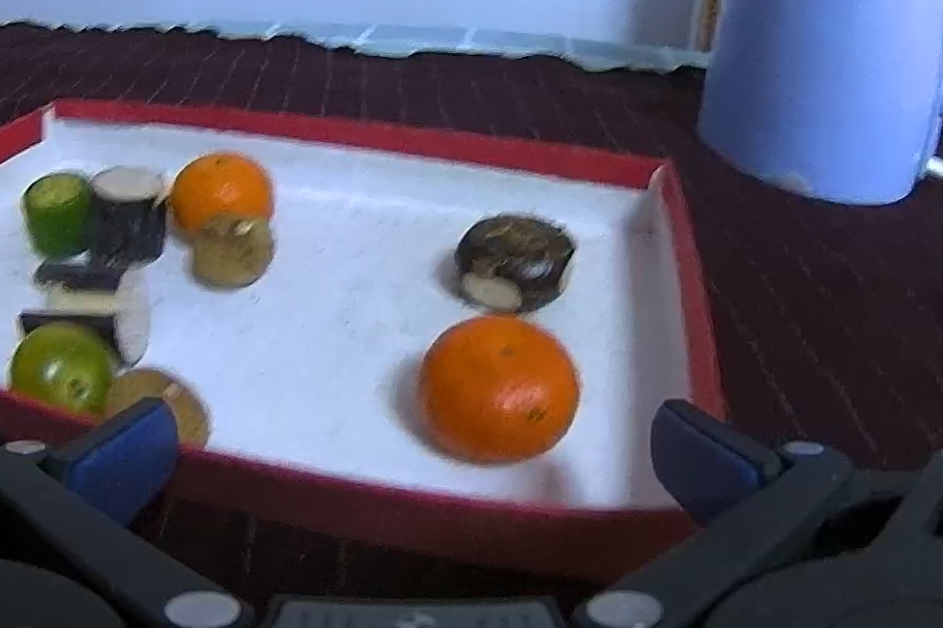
I'd like to know the distance between the blue electric kettle located at column 833, row 79 and the dark cloth located at column 843, row 315.
15.3 cm
For a two-finger grasp, how wide is the orange fruit located at column 495, row 381?
4.4 cm
Depth reading at the orange fruit located at column 495, row 381?
18.1 cm
